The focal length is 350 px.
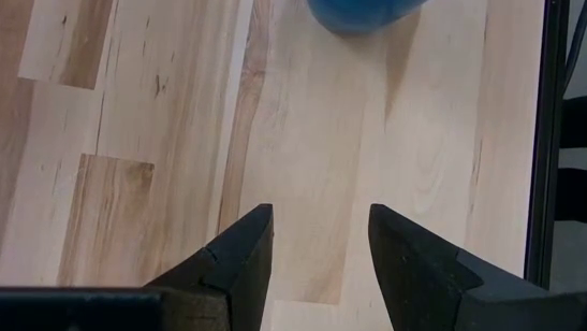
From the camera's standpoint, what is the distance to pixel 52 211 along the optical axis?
0.207 metres

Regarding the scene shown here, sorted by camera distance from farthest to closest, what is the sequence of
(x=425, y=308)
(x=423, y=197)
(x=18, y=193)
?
(x=423, y=197) > (x=18, y=193) > (x=425, y=308)

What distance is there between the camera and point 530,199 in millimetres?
262

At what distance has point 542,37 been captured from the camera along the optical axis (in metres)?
0.271

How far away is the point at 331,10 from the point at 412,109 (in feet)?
0.303

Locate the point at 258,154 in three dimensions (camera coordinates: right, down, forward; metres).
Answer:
(-0.023, -0.007, 0.229)

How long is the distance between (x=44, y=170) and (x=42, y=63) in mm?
65

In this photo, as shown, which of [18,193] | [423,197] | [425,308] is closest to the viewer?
[425,308]

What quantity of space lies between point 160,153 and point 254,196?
6.6 centimetres

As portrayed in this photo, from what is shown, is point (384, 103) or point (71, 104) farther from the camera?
point (384, 103)

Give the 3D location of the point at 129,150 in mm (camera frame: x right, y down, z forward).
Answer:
(-102, -9, 216)

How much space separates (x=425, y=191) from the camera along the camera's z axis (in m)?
0.247

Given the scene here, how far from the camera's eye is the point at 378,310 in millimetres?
237

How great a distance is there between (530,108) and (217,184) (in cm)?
24.3

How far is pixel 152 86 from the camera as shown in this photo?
0.723 ft

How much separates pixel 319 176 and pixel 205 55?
11.0 cm

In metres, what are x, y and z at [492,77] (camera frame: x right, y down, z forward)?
(0.151, -0.067, 0.261)

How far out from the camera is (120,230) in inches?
8.39

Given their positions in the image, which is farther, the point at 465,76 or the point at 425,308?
the point at 465,76

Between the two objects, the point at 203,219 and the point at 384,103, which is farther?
the point at 384,103

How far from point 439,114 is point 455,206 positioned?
6.8cm

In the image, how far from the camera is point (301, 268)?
9.06 inches

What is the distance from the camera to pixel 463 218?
0.251 m
